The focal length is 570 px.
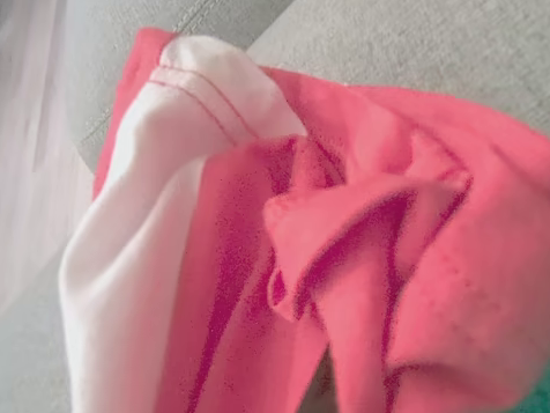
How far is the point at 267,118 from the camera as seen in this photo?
0.13 metres

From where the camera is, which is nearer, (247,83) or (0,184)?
(247,83)

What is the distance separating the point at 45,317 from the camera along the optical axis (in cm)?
29.3

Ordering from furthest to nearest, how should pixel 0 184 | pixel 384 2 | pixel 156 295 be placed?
pixel 0 184, pixel 384 2, pixel 156 295

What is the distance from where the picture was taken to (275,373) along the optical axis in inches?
4.36

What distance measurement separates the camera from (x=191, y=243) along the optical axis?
0.380 ft

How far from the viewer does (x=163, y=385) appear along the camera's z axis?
10.9 centimetres

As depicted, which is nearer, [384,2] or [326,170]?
[326,170]

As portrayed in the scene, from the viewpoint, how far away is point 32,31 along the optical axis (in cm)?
250.5

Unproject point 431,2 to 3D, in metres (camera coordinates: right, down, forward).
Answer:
(0.040, -0.053, 0.148)

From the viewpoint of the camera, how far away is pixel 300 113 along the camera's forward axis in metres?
0.13

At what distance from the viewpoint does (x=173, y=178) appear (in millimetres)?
120

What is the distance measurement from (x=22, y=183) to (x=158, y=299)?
1.89 m

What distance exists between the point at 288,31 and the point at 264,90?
9.0 centimetres

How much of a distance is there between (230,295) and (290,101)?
4.5cm

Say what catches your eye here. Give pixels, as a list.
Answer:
- garment (335,266)

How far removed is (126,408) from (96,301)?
2.0cm

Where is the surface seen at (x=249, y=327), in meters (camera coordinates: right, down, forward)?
(-0.005, 0.024, 0.112)
